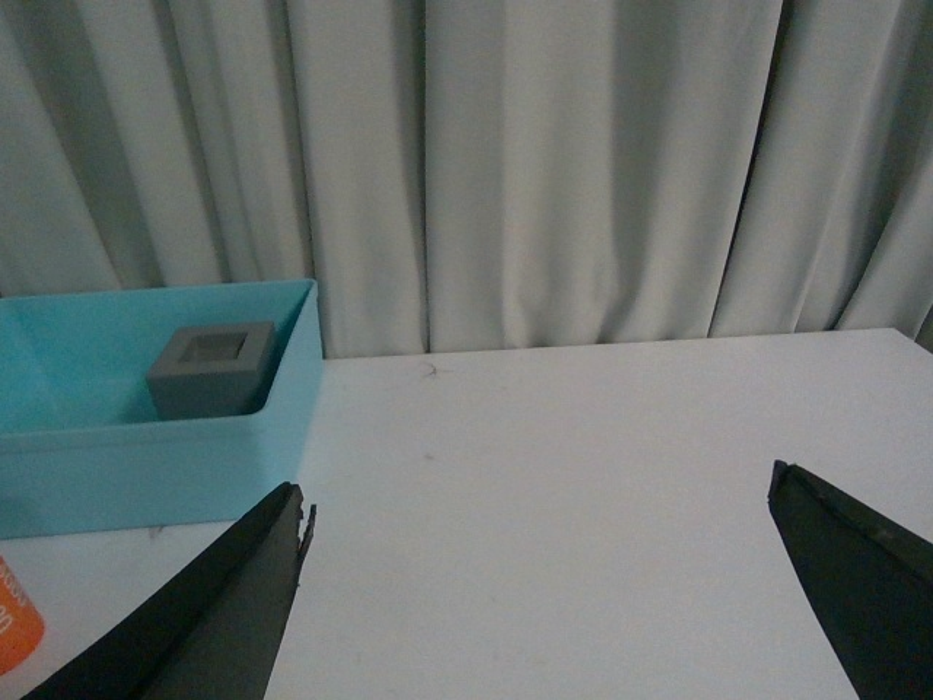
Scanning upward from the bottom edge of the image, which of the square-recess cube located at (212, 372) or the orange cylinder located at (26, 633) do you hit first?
the orange cylinder

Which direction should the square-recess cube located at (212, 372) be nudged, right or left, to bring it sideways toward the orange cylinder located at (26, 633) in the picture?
left

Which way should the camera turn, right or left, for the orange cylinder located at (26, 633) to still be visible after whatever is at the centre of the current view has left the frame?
left

